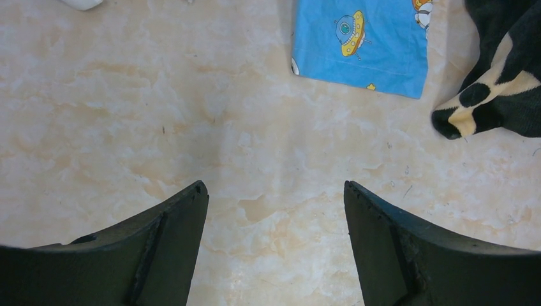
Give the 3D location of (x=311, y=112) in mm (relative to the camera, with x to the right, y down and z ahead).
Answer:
(42, -48, 324)

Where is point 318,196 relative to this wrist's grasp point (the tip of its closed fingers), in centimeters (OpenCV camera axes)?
(5.0, 3.1, 17.0)

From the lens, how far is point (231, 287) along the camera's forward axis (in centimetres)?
30.2

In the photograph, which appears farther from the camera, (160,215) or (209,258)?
(209,258)

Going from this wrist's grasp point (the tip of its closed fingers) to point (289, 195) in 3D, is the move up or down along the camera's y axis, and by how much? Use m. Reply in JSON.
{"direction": "down", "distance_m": 0.029}

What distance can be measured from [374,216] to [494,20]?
374 mm

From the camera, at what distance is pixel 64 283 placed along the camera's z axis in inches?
2.06

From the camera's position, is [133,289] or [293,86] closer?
[133,289]

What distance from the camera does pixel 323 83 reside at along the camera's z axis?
0.328 m

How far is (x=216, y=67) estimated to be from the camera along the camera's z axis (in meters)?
0.314

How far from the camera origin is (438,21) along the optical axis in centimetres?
35.2

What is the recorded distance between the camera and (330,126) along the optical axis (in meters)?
0.326

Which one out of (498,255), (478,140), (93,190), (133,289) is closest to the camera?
(498,255)

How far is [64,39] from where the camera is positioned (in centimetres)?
29.5

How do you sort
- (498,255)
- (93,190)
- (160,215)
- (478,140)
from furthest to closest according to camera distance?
(478,140), (93,190), (160,215), (498,255)

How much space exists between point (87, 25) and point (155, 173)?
179 mm

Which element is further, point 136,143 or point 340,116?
point 340,116

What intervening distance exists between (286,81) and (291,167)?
0.100 meters

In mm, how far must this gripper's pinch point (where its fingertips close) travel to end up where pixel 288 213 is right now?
173

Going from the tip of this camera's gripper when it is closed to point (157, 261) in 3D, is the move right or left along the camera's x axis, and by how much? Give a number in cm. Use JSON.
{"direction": "left", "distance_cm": 3.7}

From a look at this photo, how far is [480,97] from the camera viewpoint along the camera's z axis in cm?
31.2

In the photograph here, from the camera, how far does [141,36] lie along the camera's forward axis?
0.305 metres

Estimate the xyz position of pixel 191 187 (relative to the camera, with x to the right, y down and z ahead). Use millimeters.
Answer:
(-41, 17, 135)

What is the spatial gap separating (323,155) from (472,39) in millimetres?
255

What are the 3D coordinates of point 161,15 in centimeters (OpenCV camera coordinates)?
(-12.8, -15.6, 30.9)

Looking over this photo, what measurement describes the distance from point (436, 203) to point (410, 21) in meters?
0.229

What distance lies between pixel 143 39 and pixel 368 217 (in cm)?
30.9
